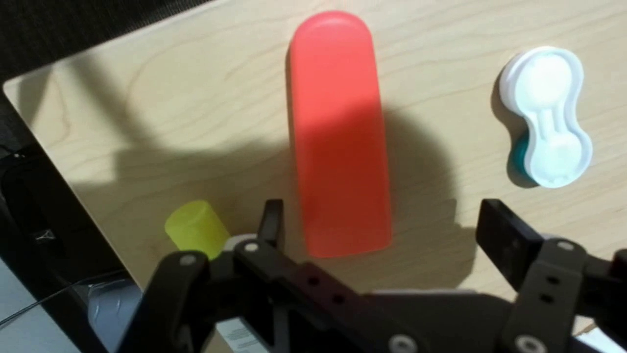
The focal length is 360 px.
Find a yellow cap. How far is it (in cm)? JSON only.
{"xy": [197, 231], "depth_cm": 15.9}
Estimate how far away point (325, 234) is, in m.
0.17
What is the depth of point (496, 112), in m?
0.17
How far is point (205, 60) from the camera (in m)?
0.15
